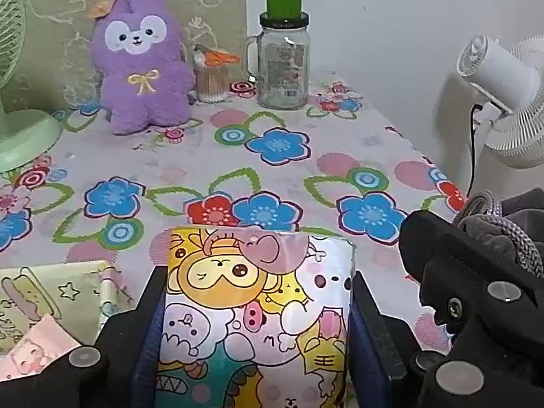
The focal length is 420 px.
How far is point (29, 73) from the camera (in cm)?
64.8
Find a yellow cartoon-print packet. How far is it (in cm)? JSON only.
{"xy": [252, 347], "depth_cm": 9.5}
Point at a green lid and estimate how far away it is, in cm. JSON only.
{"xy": [284, 1], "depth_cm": 57.0}
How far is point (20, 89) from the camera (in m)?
0.66
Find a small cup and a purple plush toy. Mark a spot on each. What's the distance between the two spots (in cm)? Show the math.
Small cup: pixel (211, 77), depth ≈ 65.6 cm
Purple plush toy: pixel (142, 66), depth ≈ 57.6 cm
Difference across the image ≈ 9.1 cm
Depth difference = 65.6 - 57.6 = 8.0 cm
Distance = √(difference across the image² + depth difference²) = √(9.1² + 8.0²) = 12.1 cm
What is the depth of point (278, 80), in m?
0.63
